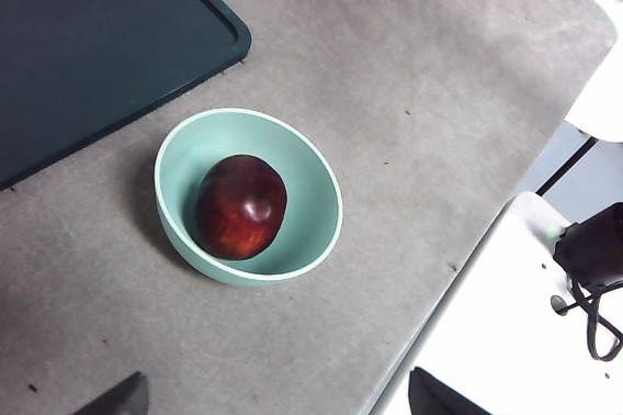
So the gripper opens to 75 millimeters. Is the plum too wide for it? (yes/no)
No
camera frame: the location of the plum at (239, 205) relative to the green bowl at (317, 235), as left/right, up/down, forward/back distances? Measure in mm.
Left 50 millimeters; up 15 millimeters; back 43 millimeters
